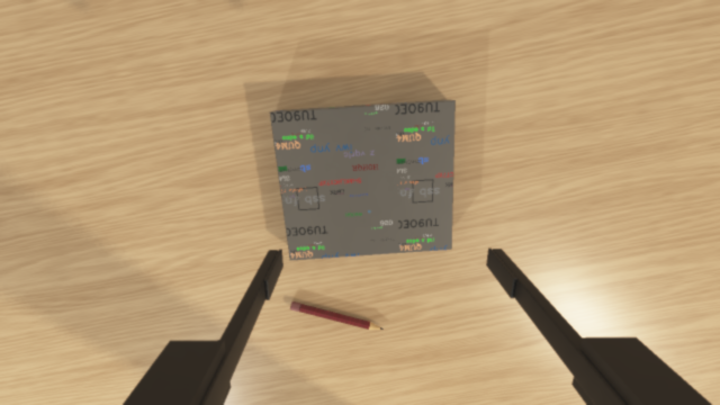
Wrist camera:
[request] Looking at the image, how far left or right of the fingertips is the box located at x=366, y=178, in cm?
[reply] Left: 0.6 cm.
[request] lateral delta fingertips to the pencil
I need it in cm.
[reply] Left: 3.5 cm.
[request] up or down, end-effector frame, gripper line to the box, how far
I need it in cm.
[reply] Up: 0.8 cm.
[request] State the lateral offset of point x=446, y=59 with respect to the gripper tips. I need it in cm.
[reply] Right: 5.5 cm.
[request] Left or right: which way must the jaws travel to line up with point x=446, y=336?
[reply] Right.
